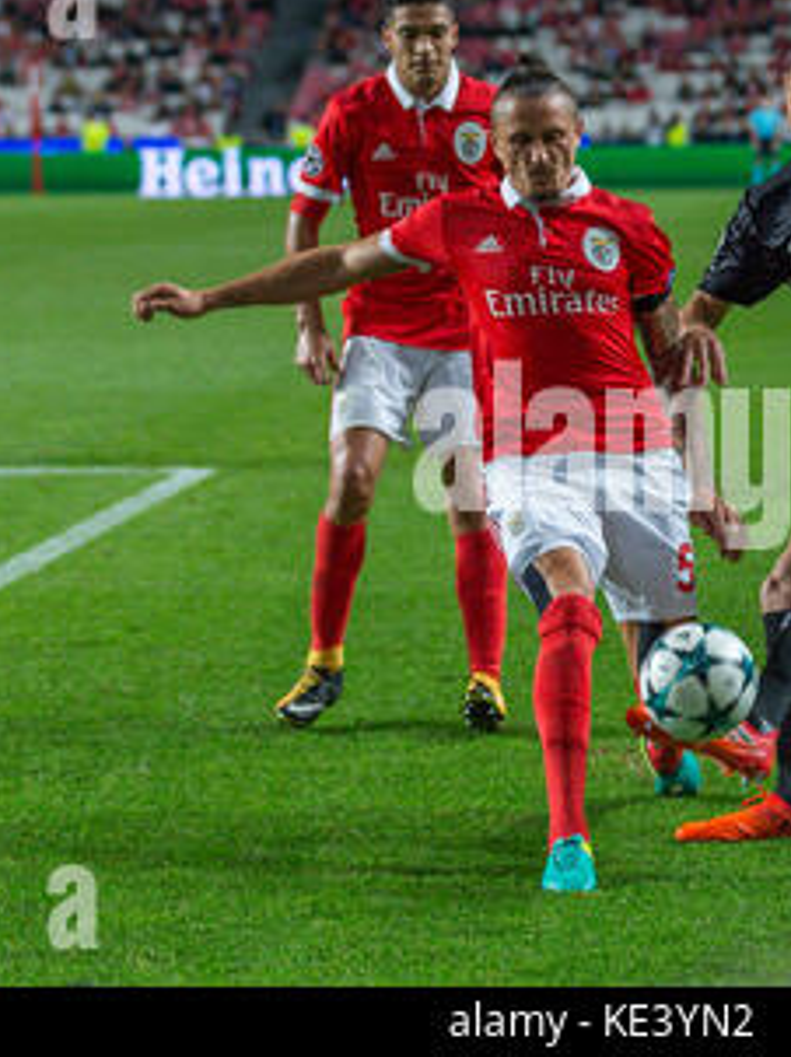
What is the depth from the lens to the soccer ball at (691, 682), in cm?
971.9
